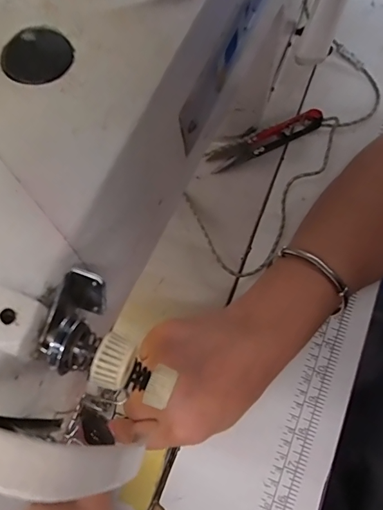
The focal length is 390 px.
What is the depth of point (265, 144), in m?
0.344
